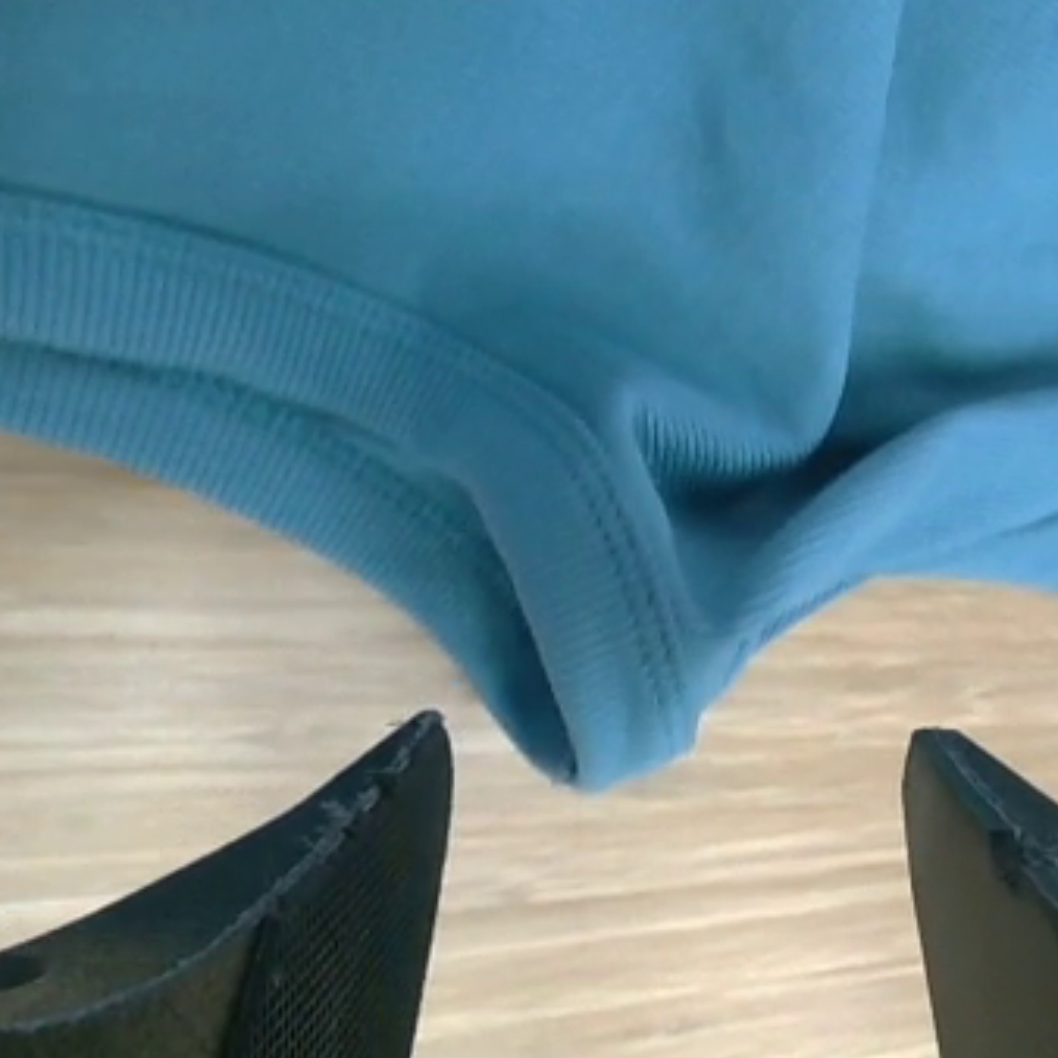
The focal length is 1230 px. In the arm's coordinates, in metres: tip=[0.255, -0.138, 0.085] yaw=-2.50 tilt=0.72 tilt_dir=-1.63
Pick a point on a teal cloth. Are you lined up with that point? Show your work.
Teal cloth: pixel (643, 236)
Where the gripper would land if lowered straight down: (586, 655)
Offset right in the picture ≈ 0.022 m
Offset up in the picture ≈ 0.055 m
Picture right, in the arm's axes = (cos(yaw), sin(yaw)) = (cos(-2.50), sin(-2.50)) = (-0.801, -0.598)
Picture up, in the arm's axes = (-sin(yaw), cos(yaw)) = (0.598, -0.801)
Move = offset right * picture right + offset up * picture up = 0.022 * (-0.801, -0.598) + 0.055 * (0.598, -0.801) = (0.015, -0.057) m
New position = tip + move = (0.255, -0.138) + (0.015, -0.057) = (0.270, -0.195) m
Length of the move = sqrt(0.015^2 + (-0.057)^2) = 0.059 m
Lined up (within 0.02 m)? 0.059 >= 0.02, so no
